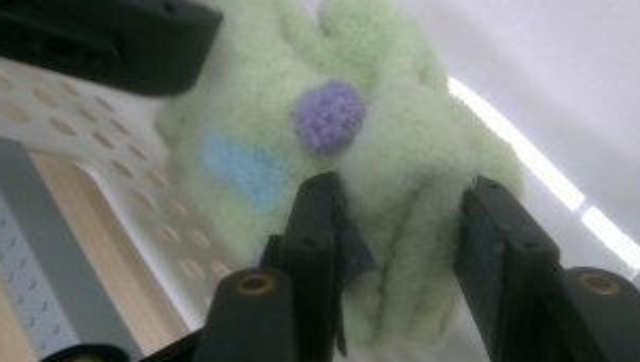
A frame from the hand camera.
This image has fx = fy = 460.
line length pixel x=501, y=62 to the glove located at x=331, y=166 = 9.5 cm
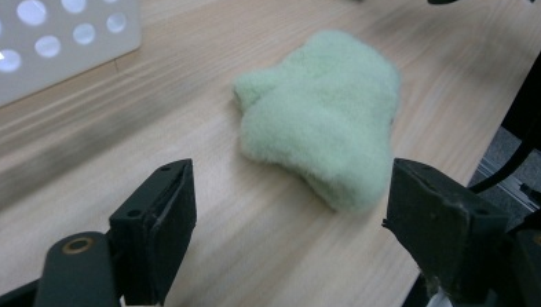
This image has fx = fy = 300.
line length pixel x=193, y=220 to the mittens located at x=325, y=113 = 7.1 cm
